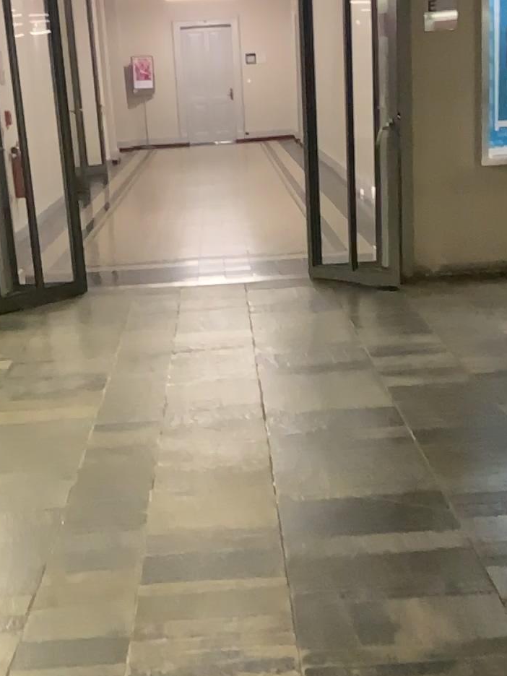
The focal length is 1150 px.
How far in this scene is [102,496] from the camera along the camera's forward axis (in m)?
4.07

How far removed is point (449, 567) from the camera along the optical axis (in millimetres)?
3408

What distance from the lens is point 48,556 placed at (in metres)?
3.60

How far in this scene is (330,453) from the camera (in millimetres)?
4399

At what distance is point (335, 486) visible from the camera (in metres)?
4.07
